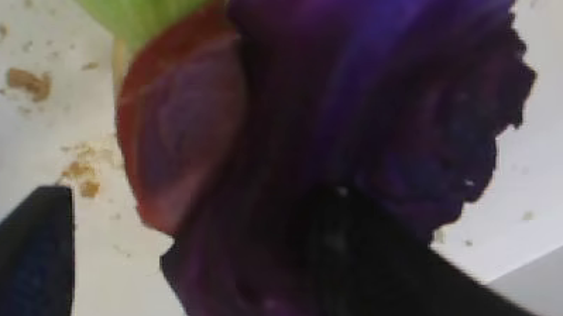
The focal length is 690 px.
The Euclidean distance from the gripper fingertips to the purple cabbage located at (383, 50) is 45 millimeters.
